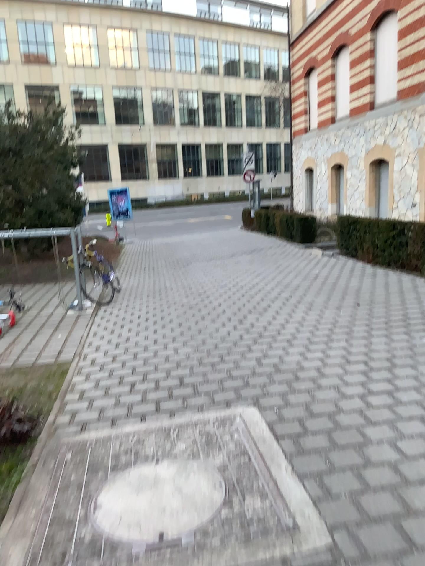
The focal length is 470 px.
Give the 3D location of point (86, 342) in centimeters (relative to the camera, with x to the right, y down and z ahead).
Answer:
(-132, 69, 495)

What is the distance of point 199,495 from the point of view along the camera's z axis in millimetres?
2293

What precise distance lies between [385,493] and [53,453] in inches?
73.5

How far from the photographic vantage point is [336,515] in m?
2.07

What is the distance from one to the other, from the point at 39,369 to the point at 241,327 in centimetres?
203

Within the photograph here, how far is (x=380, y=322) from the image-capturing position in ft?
15.4

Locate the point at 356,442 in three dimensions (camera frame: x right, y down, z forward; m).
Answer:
(0.82, 0.93, 2.65)

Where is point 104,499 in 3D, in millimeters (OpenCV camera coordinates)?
(-530, 1101, 2320)

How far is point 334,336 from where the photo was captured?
14.7 feet

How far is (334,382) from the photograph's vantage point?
11.4 feet

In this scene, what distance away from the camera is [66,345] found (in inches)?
192

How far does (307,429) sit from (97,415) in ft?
4.76

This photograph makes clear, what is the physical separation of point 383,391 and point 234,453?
125 centimetres

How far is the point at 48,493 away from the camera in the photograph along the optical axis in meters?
2.41

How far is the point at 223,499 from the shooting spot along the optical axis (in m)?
2.24

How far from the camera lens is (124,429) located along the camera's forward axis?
10.0 ft

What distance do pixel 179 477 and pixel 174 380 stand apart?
1.37m
